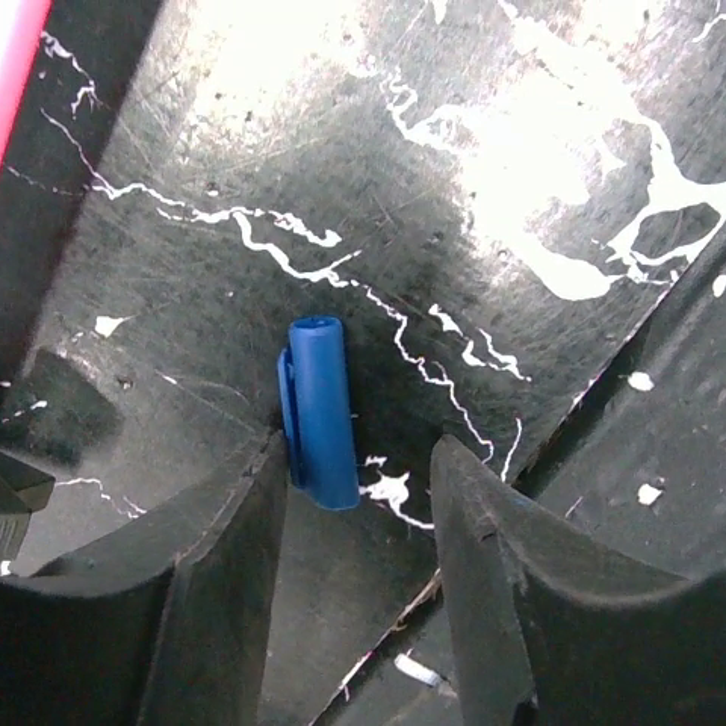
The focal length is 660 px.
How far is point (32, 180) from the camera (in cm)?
13.1
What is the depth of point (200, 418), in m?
0.149
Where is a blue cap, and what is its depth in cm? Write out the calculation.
Pixel: (313, 362)
Edges: (307, 318), (326, 508)
Size in the image = √((326 − 307)² + (508 − 318)²) = 191 px
Physical size ≈ 4.3 cm
Depth = focal length × physical size ÷ size in the image = 660 × 4.3 ÷ 191 = 14.9 cm
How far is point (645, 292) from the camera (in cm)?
14.0
